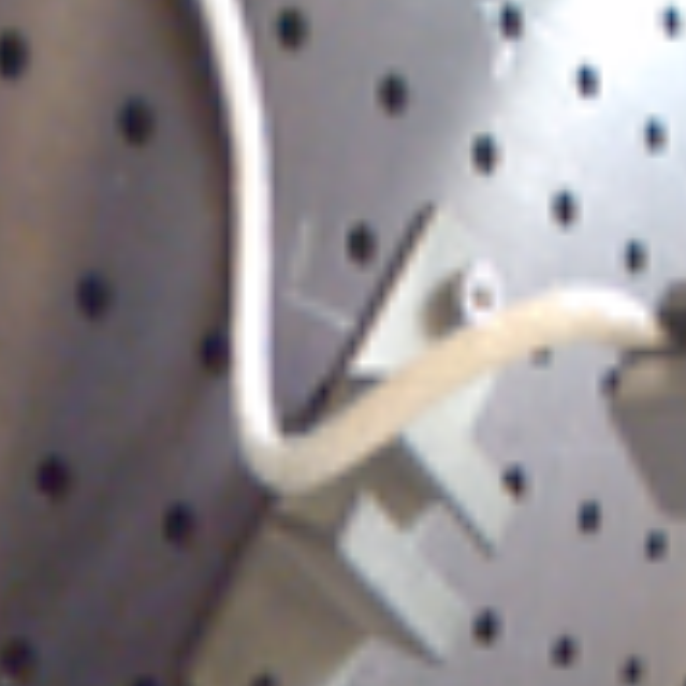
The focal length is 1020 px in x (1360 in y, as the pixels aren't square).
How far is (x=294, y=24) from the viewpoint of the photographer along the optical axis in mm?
200

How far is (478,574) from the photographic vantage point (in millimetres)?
218

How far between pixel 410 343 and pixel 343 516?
0.138 ft

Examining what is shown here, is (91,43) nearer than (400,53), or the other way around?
(91,43)

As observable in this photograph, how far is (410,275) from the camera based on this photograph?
20.3cm

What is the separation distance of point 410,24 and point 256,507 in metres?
0.081

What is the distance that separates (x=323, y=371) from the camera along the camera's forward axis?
198 millimetres

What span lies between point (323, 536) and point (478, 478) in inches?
1.18

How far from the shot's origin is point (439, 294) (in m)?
0.207

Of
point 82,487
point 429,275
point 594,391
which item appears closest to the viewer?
point 82,487

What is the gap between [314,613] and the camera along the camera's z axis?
7.58 inches

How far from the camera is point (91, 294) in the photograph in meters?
0.185

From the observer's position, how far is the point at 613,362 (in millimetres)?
238

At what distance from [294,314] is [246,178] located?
2.3 centimetres

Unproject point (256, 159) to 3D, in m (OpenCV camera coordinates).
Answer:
(-0.016, -0.025, 0.184)

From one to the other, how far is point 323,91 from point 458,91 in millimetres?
33

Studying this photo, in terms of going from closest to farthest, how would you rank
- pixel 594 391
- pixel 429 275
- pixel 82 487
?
1. pixel 82 487
2. pixel 429 275
3. pixel 594 391

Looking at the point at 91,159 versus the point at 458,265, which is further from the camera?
the point at 458,265

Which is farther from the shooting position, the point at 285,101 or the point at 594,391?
the point at 594,391

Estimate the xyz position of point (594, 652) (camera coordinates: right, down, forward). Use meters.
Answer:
(0.060, 0.056, 0.236)

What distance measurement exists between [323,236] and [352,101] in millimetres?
22

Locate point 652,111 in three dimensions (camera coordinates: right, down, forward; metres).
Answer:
(0.077, -0.044, 0.245)

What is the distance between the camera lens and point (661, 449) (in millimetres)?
124
